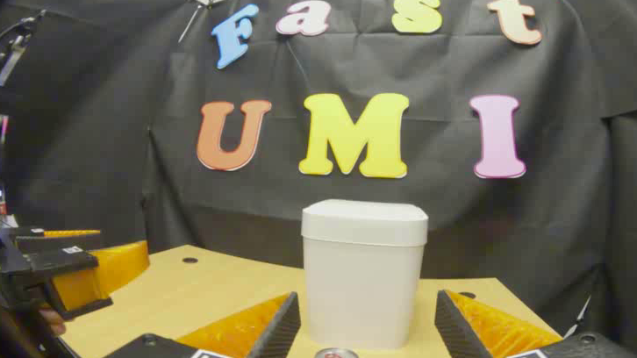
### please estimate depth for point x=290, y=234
92.7 cm.

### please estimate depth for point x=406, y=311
41.1 cm.

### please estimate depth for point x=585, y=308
55.0 cm.

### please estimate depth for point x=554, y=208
64.5 cm.

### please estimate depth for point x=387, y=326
41.7 cm.

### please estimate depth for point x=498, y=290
62.0 cm.

